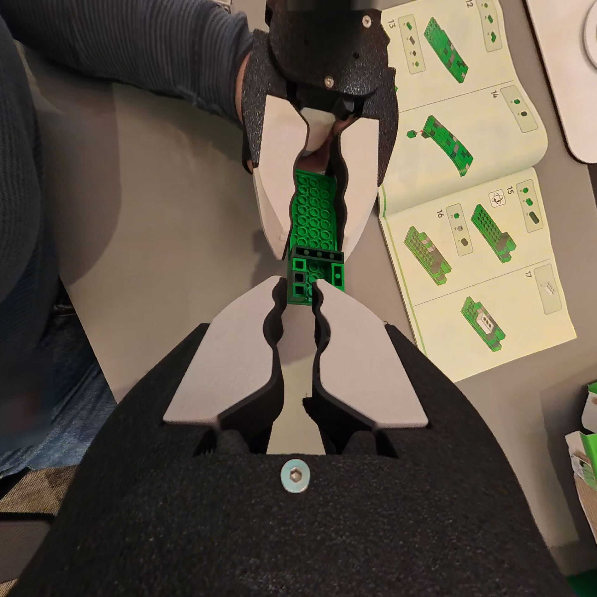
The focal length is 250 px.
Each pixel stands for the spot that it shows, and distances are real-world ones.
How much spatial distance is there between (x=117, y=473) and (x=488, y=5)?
1.494ft

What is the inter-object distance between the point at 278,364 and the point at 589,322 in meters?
0.402

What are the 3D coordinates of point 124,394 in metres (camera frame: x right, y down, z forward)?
(-0.181, 0.100, 0.265)

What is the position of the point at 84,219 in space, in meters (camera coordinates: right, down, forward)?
(-0.211, -0.078, 0.252)

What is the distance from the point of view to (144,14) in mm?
182

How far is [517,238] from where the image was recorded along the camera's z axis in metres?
0.278

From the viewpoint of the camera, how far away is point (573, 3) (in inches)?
10.30

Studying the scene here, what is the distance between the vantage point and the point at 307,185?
179 mm

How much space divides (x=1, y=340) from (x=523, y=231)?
51.7 centimetres

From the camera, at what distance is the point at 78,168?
0.248 meters

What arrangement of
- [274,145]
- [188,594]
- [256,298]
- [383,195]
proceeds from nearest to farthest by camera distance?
1. [188,594]
2. [256,298]
3. [274,145]
4. [383,195]

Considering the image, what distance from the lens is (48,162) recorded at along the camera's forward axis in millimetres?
246

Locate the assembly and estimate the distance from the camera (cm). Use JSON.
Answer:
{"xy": [313, 213], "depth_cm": 17.3}

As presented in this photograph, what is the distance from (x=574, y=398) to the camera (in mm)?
297

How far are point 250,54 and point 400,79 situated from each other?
196mm

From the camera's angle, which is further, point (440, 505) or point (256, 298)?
point (256, 298)

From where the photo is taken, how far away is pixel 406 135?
25.5cm

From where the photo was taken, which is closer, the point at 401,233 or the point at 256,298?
the point at 256,298
